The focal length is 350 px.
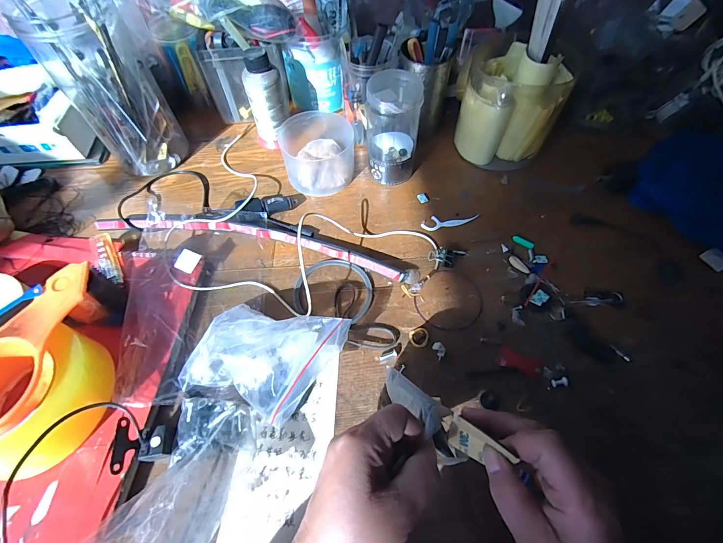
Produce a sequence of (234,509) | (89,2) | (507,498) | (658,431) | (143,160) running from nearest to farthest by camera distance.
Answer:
(507,498), (234,509), (658,431), (89,2), (143,160)

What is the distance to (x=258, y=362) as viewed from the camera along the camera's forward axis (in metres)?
0.320

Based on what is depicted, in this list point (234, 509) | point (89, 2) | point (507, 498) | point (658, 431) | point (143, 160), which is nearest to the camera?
point (507, 498)

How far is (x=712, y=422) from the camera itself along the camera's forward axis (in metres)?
0.311

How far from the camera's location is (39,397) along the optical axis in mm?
273

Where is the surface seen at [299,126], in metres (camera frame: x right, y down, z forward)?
(-0.085, -0.199, 0.482)

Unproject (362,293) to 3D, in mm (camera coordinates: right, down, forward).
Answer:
(1, 24, 392)

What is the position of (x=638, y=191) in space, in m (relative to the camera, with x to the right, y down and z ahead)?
(0.346, -0.100, 0.437)

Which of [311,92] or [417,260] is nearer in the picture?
[417,260]

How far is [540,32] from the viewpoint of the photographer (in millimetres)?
381

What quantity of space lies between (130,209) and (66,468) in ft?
0.993

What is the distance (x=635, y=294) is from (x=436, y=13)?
0.391 meters

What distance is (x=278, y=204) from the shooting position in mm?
442

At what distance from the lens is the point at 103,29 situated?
37.6 cm

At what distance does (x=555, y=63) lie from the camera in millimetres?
406

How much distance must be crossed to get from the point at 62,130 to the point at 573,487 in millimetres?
659

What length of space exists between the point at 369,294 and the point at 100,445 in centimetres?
27.4

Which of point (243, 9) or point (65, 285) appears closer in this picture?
point (65, 285)

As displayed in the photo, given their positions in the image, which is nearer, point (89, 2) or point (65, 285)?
point (65, 285)

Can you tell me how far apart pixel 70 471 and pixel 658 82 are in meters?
0.772

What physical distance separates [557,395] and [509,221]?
0.214 m

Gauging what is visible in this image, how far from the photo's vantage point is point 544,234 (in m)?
0.424

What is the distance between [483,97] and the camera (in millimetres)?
426
